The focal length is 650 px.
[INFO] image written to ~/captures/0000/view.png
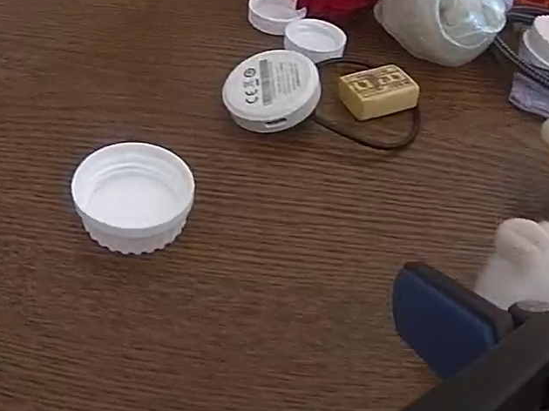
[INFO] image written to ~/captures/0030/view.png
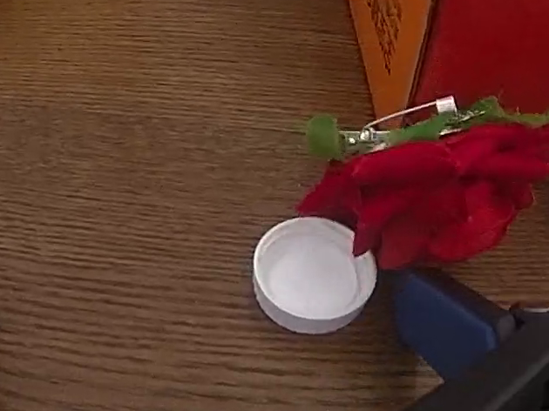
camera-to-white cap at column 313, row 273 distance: 0.15 m
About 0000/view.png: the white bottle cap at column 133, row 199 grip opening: 0.04 m
